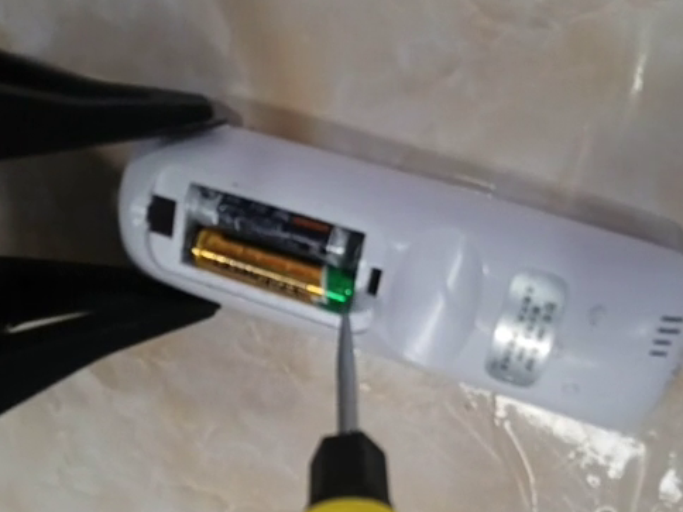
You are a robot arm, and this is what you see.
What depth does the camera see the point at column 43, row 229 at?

219 millimeters

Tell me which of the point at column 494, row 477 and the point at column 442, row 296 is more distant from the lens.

the point at column 494, row 477

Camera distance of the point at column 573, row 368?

150 millimeters

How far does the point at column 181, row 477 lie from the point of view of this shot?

226 millimeters

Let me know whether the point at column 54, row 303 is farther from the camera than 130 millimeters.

yes

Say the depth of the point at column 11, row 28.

203 millimeters

